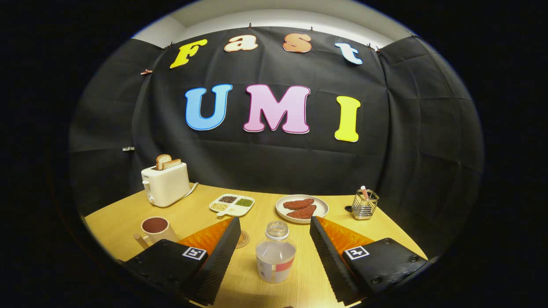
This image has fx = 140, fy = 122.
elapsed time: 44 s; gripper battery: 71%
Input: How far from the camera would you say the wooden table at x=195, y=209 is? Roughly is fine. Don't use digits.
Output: Eighteen inches.
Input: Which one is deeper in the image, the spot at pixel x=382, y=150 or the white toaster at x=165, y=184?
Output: The spot at pixel x=382, y=150.
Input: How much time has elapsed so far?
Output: So far, 44 seconds have elapsed.
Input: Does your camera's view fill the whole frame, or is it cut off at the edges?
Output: It's cut off by a dark, rounded fisheye border.
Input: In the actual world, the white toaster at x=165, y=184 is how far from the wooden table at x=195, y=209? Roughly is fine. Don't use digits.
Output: Six inches.
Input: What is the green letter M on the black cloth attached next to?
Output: The M is pink, between U and I.
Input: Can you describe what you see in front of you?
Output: I see a light wooden table with a toaster holding bread, a mug, a sectioned dish, a plate of reddish-brown food, a clear container and a small wire holder. Behind it hangs a black cloth with colourful letters spelling "Fast UMI". My two gripper fingers, with orange inner sides, reach in from the bottom of the view.
